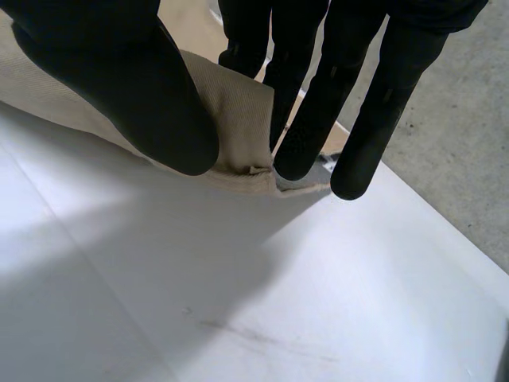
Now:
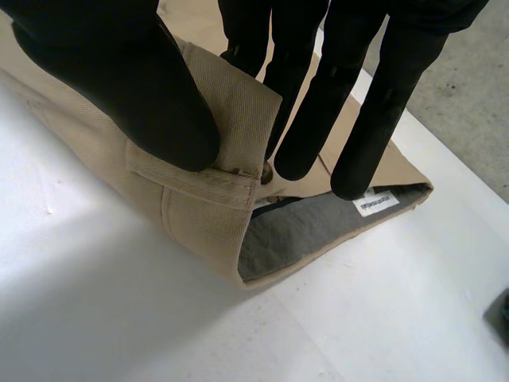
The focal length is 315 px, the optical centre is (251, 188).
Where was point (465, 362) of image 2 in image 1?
out of view
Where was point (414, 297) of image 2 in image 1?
out of view
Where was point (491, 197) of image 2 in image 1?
[459, 239]
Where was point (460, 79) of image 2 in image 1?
[418, 119]
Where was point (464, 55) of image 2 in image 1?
[419, 95]
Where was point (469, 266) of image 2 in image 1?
[461, 329]
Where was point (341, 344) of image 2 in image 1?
out of view
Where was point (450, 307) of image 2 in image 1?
out of view
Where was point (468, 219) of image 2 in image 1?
[446, 267]
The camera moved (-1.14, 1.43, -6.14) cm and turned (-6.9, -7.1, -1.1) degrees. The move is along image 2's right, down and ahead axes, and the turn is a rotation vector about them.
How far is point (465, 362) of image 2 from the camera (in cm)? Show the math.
Match in image 1: out of view, so can't triangulate
Depth ≈ 22.8 cm
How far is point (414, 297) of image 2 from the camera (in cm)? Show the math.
Match in image 1: out of view, so can't triangulate
Depth ≈ 24.5 cm
